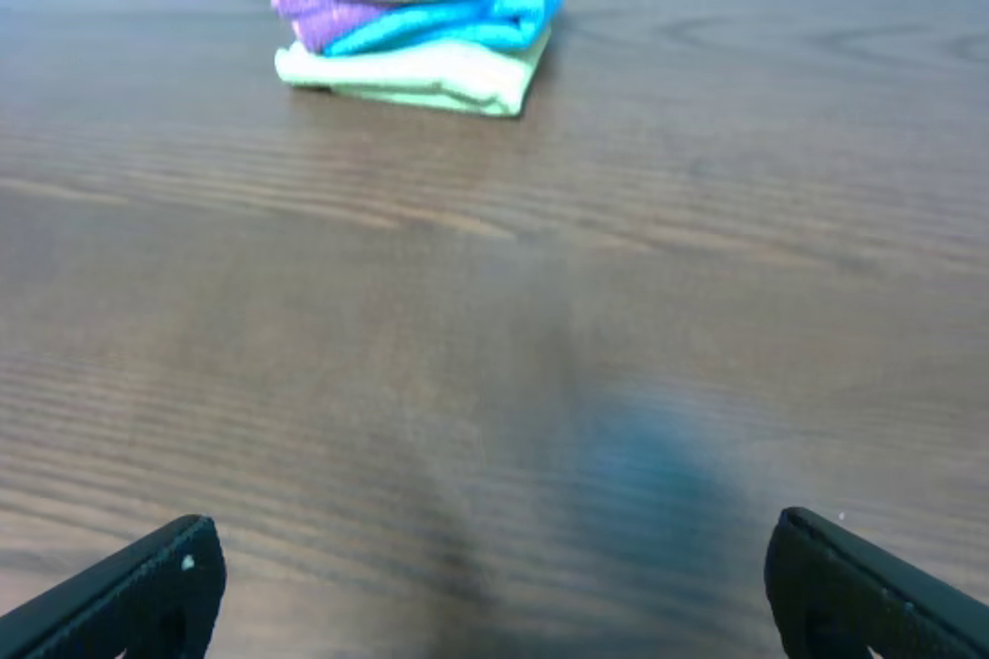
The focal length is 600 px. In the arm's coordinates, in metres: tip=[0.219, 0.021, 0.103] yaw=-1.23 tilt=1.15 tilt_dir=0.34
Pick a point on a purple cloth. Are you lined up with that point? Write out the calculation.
Purple cloth: at (323, 26)
Where the gripper would land if it went straight down: below the picture
Error right in the picture ≈ -0.102 m
Error up in the picture ≈ 0.345 m
Picture right, in the arm's axes = (cos(yaw), sin(yaw)) = (cos(-1.23), sin(-1.23)) = (0.334, -0.942)
Picture up, in the arm's axes = (-sin(yaw), cos(yaw)) = (0.942, 0.334)
Move = error right · picture right + error up · picture up = -0.102 · (0.334, -0.942) + 0.345 · (0.942, 0.334) = (0.291, 0.211) m
Goal = tip + move = (0.219, 0.021) + (0.291, 0.211) = (0.510, 0.232) m
Distance to move = √(0.291² + 0.211²) = 0.359 m
Lined up (within 0.02 m)? 0.359 ≥ 0.02, so no
